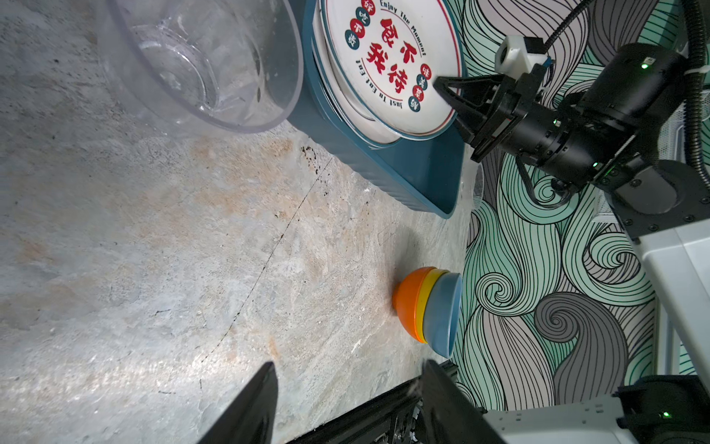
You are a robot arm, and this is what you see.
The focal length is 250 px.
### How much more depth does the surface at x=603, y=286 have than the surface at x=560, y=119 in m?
About 0.336 meters

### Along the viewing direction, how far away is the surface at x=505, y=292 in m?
About 0.730 meters

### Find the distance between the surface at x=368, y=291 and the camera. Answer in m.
About 0.364 meters

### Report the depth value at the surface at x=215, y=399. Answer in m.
About 0.204 meters

